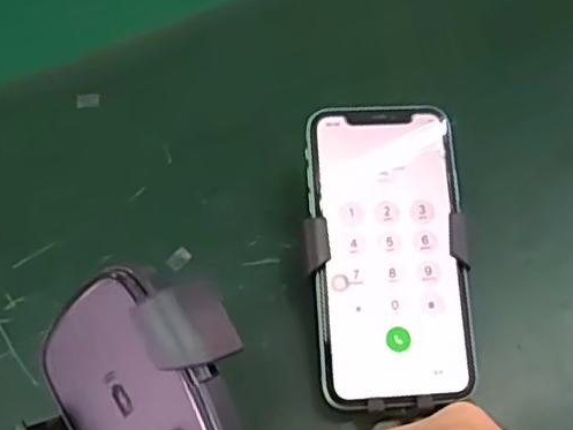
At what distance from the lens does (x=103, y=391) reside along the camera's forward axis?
258 millimetres

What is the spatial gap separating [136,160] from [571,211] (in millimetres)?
253

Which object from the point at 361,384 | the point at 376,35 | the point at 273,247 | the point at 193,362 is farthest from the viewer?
the point at 376,35

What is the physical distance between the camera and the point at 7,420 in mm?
340

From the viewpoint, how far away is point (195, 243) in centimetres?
38.7

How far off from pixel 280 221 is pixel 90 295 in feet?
0.506

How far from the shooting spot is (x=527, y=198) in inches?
16.00

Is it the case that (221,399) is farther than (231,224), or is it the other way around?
(231,224)

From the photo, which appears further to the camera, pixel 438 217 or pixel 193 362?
pixel 438 217

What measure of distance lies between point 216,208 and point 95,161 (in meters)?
0.075

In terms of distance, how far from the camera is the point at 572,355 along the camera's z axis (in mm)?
361

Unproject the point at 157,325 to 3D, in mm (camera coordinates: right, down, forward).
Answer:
(-42, 36, 228)

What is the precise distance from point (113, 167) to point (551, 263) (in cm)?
25.2

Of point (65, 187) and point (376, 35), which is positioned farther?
point (376, 35)

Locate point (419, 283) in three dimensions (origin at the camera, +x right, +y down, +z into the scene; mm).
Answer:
(65, 34, 345)

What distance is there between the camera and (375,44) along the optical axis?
1.440 feet

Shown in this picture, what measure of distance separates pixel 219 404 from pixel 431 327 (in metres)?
0.140

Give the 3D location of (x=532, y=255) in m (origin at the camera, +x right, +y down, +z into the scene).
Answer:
(0.136, 0.022, 0.385)

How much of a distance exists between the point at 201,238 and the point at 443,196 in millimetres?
133

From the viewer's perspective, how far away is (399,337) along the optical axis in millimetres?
338

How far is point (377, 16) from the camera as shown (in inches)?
17.63

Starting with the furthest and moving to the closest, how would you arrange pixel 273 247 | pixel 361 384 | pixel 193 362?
pixel 273 247 > pixel 361 384 > pixel 193 362

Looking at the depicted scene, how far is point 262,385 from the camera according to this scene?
13.99 inches
